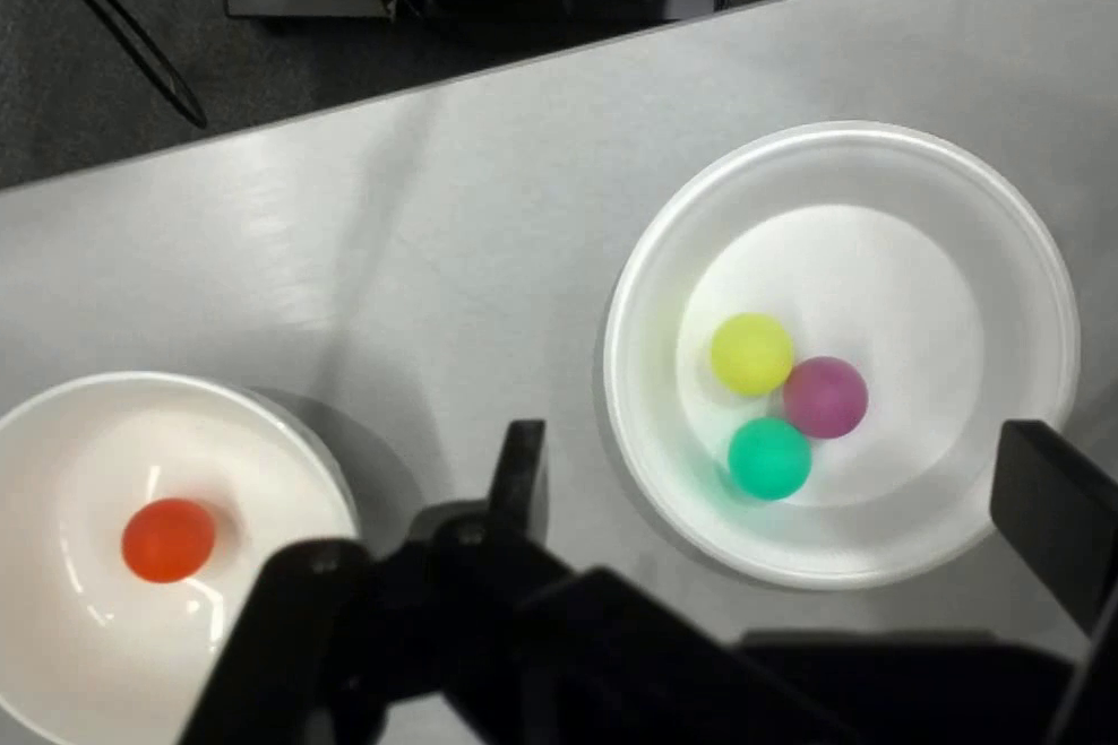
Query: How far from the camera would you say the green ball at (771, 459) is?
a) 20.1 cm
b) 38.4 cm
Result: b
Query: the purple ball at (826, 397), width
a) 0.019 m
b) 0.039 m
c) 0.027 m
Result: b
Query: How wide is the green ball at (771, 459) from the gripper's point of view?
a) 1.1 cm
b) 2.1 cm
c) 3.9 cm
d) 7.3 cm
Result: c
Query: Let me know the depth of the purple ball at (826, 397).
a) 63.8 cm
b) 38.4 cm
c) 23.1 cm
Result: b
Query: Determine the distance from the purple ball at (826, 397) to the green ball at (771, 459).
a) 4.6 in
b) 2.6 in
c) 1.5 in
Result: c
